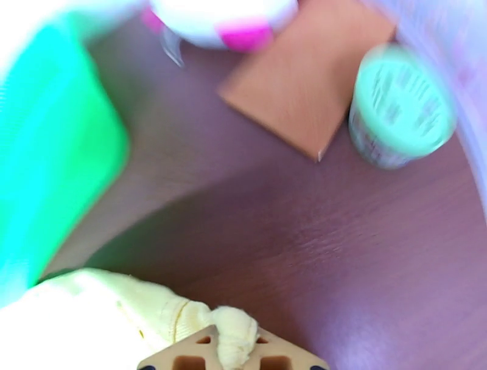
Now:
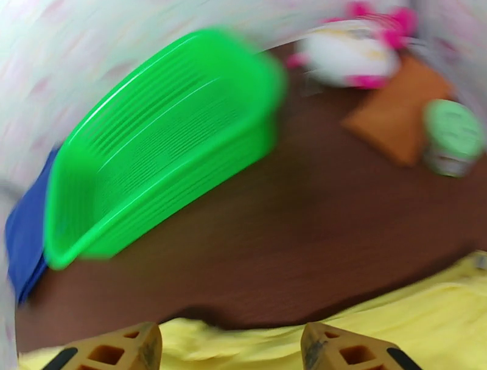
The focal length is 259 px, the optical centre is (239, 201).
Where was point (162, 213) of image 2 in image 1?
[44, 251]
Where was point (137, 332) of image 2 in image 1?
on the gripper
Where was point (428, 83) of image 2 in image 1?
[353, 20]
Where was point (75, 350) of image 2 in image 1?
on the gripper
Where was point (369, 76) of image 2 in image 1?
[246, 25]
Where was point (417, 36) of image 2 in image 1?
out of view
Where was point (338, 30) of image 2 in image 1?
out of view
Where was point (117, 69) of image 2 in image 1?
out of view
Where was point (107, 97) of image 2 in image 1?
out of view
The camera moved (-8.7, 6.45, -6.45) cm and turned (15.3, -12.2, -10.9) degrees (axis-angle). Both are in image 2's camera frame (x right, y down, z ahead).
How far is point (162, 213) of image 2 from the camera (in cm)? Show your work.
In image 1: (44, 251)
Lens distortion: too large to triangulate
Depth by eye ~ 30.6 cm
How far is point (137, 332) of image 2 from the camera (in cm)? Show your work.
In image 1: it moves with the camera, so can't triangulate
Depth by eye ~ 7.6 cm
